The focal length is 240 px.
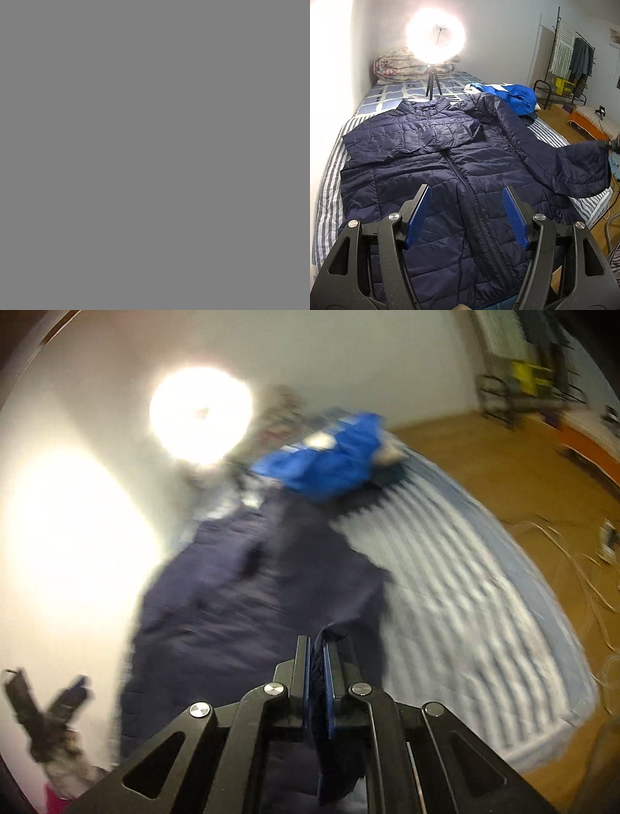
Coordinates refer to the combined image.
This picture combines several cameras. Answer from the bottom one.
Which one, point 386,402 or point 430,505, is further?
point 386,402

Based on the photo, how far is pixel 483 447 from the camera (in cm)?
101.5

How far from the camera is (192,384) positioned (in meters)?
0.504

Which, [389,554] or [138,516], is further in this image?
[138,516]

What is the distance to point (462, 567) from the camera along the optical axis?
11.98 inches

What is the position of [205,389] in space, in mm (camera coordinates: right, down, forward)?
(-332, -582, 526)

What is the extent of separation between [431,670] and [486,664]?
7.3cm

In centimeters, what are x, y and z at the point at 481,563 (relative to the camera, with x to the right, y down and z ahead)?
(25.4, -1.6, 29.2)

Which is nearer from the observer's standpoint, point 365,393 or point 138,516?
point 138,516

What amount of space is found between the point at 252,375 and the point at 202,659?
1695 mm

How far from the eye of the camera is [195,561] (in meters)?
0.607

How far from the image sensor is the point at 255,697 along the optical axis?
0.235ft

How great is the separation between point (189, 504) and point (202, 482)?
218mm

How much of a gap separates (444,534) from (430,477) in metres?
0.181

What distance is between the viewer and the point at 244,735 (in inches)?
2.16

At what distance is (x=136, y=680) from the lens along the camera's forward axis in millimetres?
424

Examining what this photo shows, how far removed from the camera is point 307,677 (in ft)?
0.285
